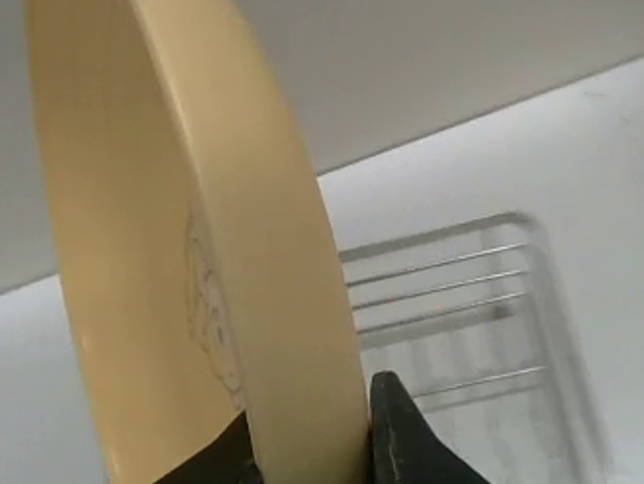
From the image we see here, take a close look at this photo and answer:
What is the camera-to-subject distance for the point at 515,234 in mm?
632

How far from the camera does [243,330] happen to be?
0.310ft

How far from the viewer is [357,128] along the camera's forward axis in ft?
2.252

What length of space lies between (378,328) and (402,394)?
1.637 feet

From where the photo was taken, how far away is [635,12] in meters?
0.649

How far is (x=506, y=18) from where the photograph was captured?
62.5 cm

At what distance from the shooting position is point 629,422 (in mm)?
528

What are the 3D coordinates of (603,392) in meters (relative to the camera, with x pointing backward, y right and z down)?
(-0.544, 0.204, 0.109)

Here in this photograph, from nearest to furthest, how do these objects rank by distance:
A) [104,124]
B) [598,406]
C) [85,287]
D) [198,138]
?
[198,138], [104,124], [85,287], [598,406]

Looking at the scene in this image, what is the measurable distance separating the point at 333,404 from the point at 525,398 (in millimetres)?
489

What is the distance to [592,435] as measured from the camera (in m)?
0.531

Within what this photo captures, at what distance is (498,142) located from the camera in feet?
2.247

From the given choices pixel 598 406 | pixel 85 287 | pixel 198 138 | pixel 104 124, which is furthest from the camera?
pixel 598 406

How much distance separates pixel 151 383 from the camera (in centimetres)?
22.9

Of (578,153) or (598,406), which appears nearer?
(598,406)

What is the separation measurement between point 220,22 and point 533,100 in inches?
24.77

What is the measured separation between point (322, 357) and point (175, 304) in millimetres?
123

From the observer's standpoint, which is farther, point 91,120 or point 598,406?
point 598,406

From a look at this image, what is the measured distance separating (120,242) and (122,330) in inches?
1.06

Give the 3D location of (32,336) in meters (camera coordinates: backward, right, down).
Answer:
(-0.714, -0.263, 0.086)

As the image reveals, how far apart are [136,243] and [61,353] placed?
0.510 m

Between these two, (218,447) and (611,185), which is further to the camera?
(611,185)

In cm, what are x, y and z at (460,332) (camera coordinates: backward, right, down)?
(-60.0, 10.9, 7.1)
